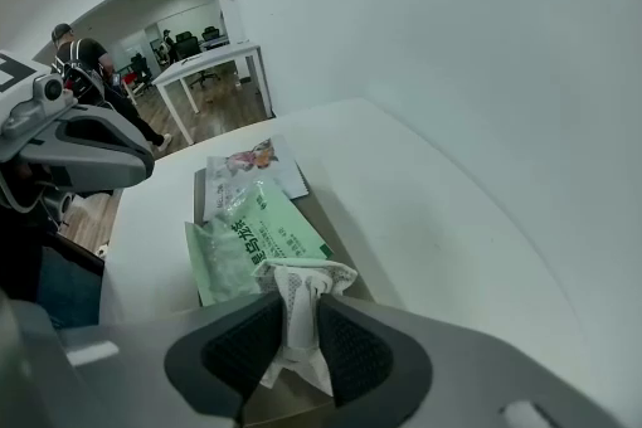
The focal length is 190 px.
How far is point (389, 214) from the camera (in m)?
0.23
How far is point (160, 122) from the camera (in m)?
2.46
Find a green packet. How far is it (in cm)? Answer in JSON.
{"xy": [259, 225], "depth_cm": 14.6}
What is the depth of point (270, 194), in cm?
15.8
